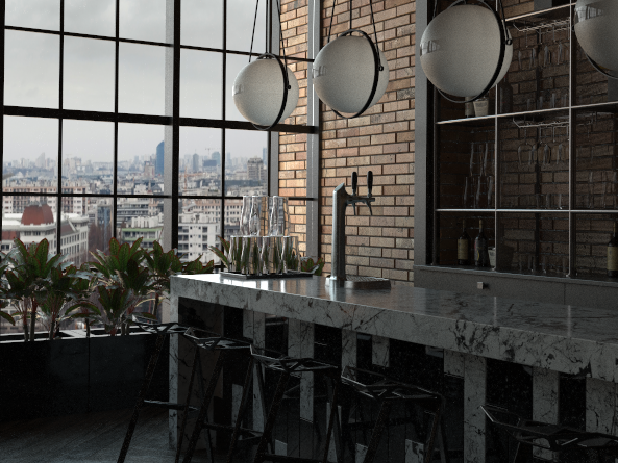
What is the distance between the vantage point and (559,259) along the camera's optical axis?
5.39 meters

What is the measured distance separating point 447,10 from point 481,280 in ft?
8.12

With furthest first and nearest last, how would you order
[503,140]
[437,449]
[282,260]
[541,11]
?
[503,140]
[541,11]
[282,260]
[437,449]

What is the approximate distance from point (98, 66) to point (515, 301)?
12.0 feet

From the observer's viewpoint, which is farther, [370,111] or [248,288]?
[370,111]

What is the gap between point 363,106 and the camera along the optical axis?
13.1 ft

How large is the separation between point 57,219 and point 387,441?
3242mm

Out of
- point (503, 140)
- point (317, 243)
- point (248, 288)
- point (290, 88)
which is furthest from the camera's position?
point (317, 243)

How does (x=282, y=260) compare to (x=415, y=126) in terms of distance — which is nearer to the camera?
(x=282, y=260)

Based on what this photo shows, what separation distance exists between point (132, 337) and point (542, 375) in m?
3.35

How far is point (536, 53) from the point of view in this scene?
536 cm

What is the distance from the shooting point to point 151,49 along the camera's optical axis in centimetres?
639

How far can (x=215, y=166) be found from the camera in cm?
669

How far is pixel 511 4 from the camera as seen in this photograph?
597cm

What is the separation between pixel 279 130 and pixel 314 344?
3.18 metres

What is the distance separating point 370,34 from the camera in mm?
6602

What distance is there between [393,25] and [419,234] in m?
1.47

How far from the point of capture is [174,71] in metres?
6.40

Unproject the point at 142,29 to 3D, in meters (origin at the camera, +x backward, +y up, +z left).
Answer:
(-6.35, 1.41, 1.16)

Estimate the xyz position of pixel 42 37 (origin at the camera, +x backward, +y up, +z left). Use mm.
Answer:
(-5967, 1274, 1753)

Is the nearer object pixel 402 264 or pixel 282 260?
pixel 282 260

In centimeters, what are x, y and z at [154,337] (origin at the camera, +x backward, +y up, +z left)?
(-583, -67, 98)

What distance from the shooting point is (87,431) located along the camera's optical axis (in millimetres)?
5159
